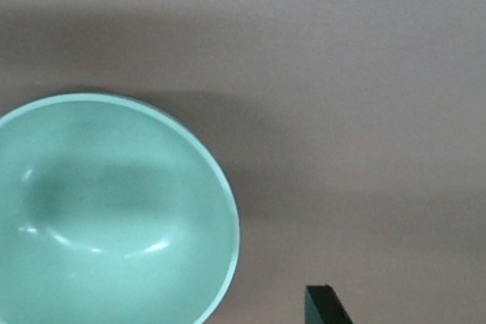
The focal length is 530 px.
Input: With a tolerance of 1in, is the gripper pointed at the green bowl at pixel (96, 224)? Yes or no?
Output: no
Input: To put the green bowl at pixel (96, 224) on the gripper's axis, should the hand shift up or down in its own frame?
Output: down
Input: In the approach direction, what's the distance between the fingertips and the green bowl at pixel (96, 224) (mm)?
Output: 125mm
